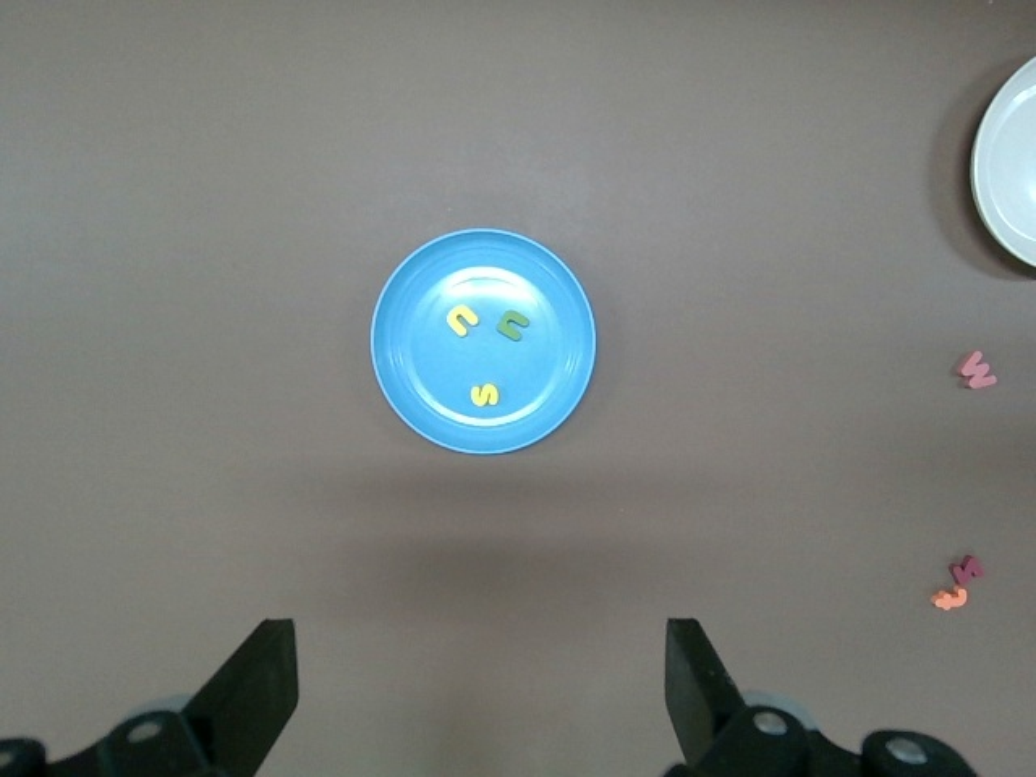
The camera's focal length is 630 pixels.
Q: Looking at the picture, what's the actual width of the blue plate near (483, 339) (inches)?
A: 7.7 in
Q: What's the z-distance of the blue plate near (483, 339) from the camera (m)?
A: 0.568 m
